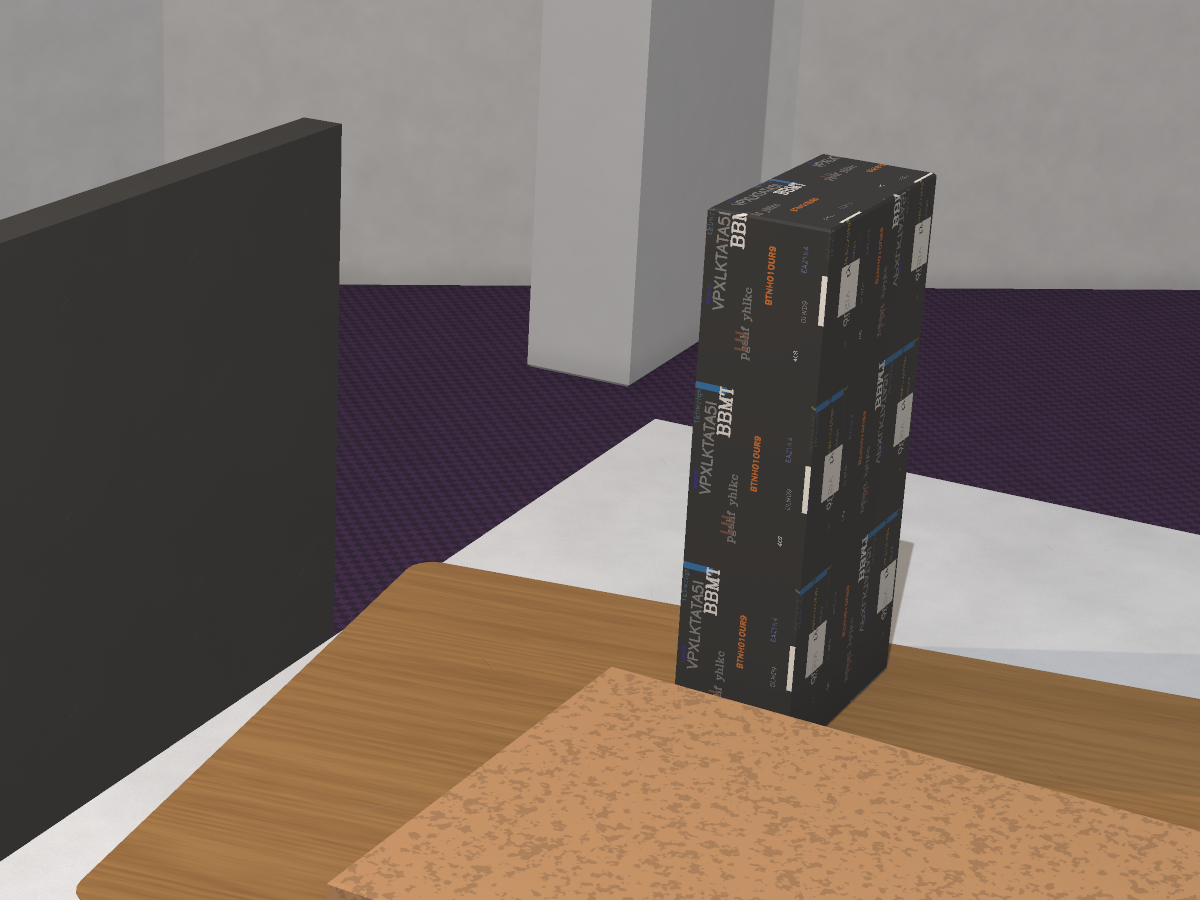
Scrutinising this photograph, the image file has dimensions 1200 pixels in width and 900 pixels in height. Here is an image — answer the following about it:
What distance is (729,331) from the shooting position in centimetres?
75.2

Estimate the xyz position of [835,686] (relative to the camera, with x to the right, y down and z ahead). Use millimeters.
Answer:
(77, 77, 815)

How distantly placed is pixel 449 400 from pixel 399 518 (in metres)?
0.41

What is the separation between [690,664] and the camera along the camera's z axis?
0.79 metres

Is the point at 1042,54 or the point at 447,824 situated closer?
the point at 447,824

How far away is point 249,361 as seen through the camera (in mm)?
1095

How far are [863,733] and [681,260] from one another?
2.62 m

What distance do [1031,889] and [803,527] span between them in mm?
167

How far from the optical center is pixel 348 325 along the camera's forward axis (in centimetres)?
352.6

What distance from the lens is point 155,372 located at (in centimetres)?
103.1

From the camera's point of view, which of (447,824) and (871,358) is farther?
(871,358)

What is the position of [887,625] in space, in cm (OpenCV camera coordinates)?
(9.8, 6.0, 85.0)

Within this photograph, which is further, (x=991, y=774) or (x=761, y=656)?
(x=761, y=656)

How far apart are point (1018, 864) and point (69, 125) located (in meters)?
3.10

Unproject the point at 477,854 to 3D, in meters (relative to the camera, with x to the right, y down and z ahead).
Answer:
(-0.031, 0.101, 0.626)

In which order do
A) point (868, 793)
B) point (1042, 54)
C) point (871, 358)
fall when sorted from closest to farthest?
point (868, 793) → point (871, 358) → point (1042, 54)

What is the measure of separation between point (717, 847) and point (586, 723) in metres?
0.07

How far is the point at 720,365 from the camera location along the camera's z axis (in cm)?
75.7

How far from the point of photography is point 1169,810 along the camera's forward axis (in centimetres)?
77.5

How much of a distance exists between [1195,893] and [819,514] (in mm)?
187

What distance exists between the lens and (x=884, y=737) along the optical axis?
2.661 feet

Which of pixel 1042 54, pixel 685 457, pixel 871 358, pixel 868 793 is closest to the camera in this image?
pixel 868 793

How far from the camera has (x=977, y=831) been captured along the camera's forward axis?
2.133 ft
